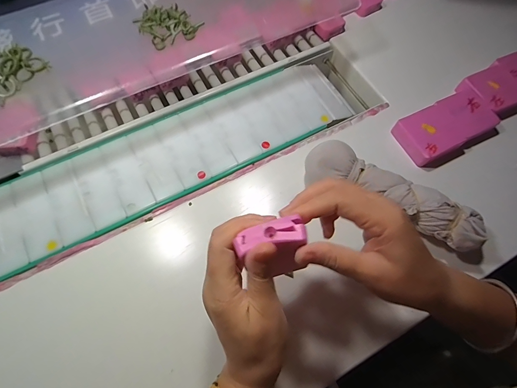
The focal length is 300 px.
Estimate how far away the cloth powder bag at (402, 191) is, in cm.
34.6
